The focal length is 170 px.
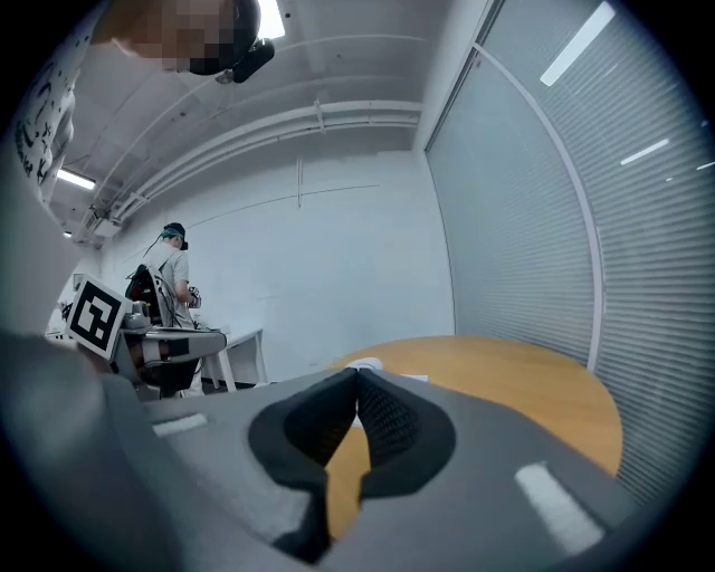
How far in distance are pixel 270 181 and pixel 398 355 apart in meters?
2.256

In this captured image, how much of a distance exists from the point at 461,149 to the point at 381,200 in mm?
936

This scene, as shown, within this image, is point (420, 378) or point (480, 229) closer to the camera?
point (420, 378)

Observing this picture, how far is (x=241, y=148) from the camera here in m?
1.356

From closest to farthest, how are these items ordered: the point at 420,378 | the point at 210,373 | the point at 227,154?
the point at 420,378 → the point at 227,154 → the point at 210,373

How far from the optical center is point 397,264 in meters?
1.661

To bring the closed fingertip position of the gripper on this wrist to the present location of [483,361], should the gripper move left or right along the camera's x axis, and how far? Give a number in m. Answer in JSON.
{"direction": "right", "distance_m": 0.499}

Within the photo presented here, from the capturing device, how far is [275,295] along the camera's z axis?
169.1cm

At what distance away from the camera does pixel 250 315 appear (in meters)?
1.692

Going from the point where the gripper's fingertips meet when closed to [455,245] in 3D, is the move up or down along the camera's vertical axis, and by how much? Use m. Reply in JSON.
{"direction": "up", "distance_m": 0.399}

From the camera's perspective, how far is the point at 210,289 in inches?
67.26

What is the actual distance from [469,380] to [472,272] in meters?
0.887

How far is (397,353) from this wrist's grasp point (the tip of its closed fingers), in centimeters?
75.0

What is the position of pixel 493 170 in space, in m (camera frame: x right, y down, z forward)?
(0.778, -0.672, 0.699)

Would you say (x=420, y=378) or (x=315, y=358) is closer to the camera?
(x=420, y=378)

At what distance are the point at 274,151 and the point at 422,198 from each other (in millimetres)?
1995

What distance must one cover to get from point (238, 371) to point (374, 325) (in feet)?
5.670

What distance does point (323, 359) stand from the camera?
65.63 inches

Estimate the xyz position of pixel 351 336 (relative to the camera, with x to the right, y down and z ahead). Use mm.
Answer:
(-67, 502, 1660)

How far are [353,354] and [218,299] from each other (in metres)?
1.900

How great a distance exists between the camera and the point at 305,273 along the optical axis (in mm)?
1688

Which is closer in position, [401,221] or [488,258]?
[488,258]

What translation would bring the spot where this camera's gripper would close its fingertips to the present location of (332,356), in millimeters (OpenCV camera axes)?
(-258, 671, 1558)

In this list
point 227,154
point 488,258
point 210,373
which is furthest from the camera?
point 210,373

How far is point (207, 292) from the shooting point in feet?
5.607

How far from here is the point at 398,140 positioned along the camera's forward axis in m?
1.726

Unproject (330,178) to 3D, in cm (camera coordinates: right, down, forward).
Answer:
(-31.8, -124.5, 172.2)
